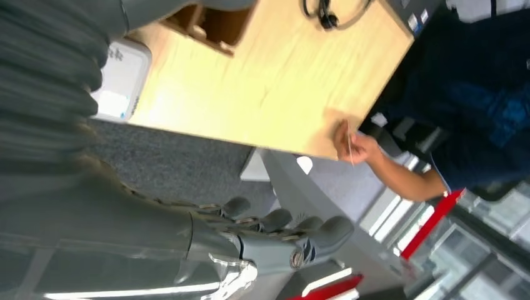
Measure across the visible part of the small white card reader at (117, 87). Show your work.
Actual size ~ 8.3 cm
Edges: (106, 119), (135, 41)
Size in the image = sqrt((135 - 106)**2 + (119 - 41)**2) = 83 px
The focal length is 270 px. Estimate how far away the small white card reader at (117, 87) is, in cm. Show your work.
Distance = focal length * actual size / size in the image = 270 * 8.3 / 83 = 27.0 cm
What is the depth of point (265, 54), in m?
0.367
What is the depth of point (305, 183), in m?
1.352
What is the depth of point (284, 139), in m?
0.486
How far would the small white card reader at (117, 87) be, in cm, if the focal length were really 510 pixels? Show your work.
Distance = focal length * actual size / size in the image = 510 * 8.3 / 83 = 51.0 cm
